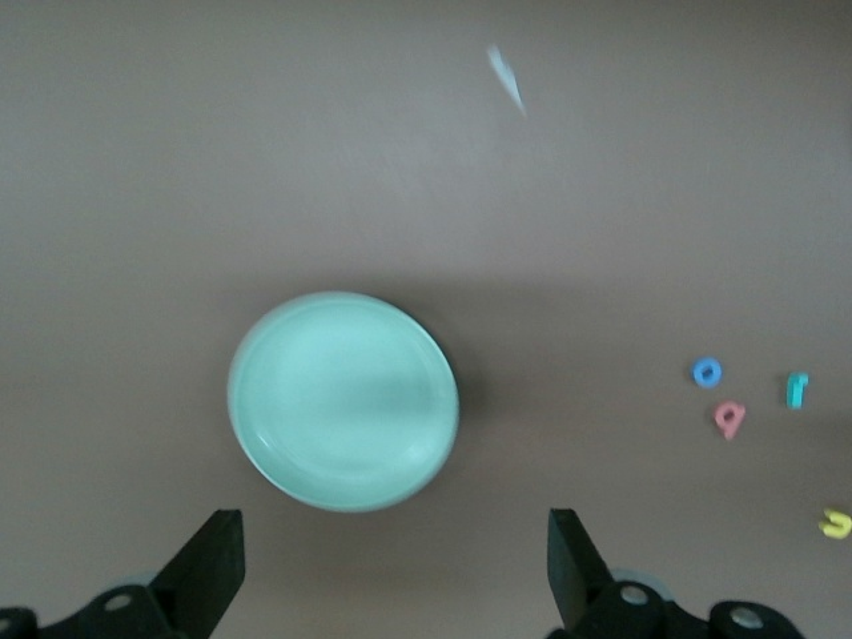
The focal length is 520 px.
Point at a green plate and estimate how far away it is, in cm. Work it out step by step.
Location: (344, 396)
Endpoints: (229, 402), (458, 402)
Size in pixels = 458 - 229 = 229 px
True size ≈ 20.0 cm
Distance from the camera = focal length * true size / size in pixels = 520 * 20.0 / 229 = 45.4 cm
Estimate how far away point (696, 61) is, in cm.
41.5
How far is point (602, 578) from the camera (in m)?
0.12
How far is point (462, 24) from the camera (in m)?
0.41
